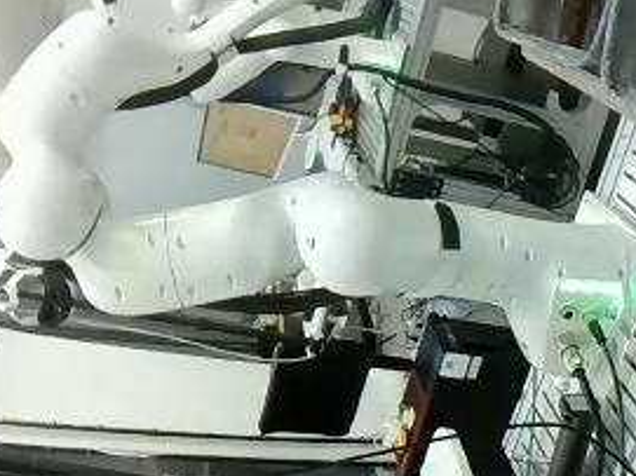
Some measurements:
Prompt: Tell me the distance from the viewpoint to pixel [609, 409]. Roughly is fine.
Response: about 92 cm

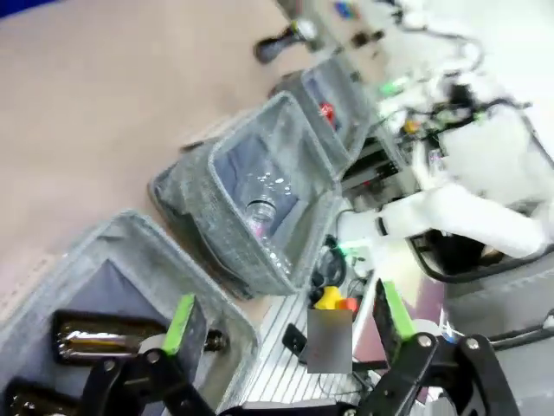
Prompt: Tell me the distance from the viewpoint to the dark can seen at [281, 42]. Roughly is fine.
Response: about 61 cm

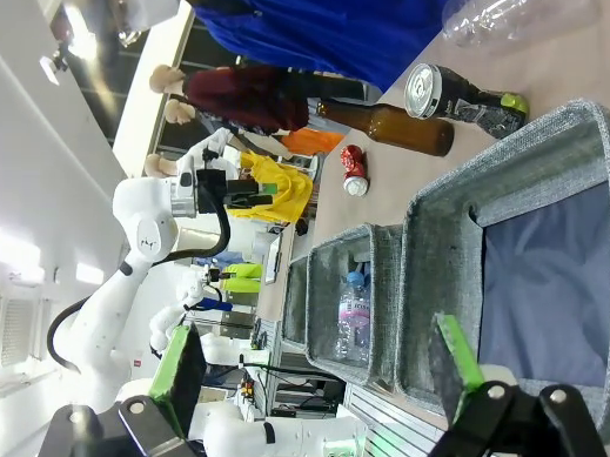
Prompt: Tell me the distance from the viewpoint to the dark can seen at [456, 99]. Roughly is fine.
Response: about 38 cm

